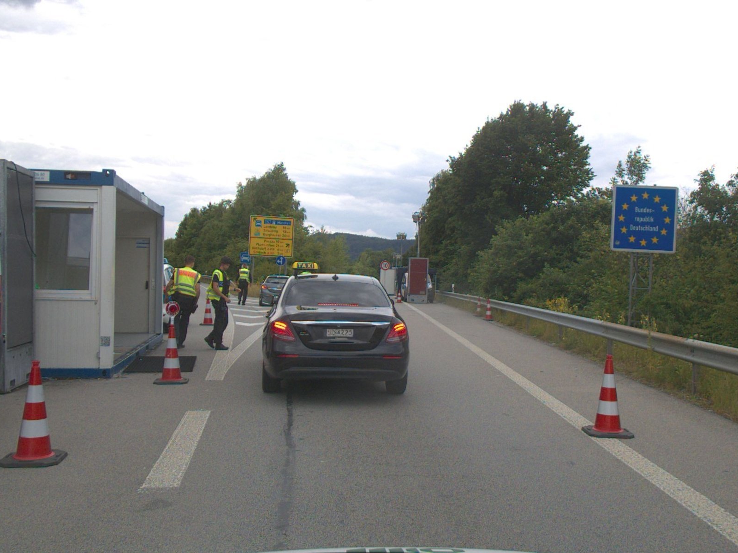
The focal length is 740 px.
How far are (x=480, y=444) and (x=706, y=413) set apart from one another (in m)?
3.49

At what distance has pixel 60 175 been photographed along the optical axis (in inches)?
405

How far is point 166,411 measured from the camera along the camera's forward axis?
8.06 m

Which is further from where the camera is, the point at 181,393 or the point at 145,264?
the point at 145,264

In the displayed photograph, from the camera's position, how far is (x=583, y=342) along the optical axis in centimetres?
1599

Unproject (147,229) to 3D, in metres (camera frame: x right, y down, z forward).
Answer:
(-4.82, -0.97, 16.18)

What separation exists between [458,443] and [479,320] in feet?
68.7

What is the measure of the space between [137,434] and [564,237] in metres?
23.7

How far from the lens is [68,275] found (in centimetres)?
1595

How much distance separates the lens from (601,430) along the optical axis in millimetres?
7433

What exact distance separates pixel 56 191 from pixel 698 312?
13.6 metres

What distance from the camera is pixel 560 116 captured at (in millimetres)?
47088

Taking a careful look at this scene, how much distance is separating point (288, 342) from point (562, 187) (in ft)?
128

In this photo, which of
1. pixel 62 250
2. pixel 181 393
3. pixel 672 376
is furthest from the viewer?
pixel 62 250

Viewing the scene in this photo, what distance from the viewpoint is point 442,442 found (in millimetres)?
6941

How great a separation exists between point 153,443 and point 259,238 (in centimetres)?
4988

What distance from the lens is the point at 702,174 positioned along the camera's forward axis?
57.4 feet

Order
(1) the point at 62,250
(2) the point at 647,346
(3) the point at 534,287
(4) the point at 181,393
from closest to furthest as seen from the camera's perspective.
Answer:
(4) the point at 181,393
(2) the point at 647,346
(1) the point at 62,250
(3) the point at 534,287

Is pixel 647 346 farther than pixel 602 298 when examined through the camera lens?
No

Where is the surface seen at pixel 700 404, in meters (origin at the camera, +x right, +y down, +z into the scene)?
(4.17, 1.54, 9.39)

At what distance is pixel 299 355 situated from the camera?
8443 mm

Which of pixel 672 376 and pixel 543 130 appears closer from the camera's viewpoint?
pixel 672 376

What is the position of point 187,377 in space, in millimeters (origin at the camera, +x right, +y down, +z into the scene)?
(-2507, 1324, 10260)
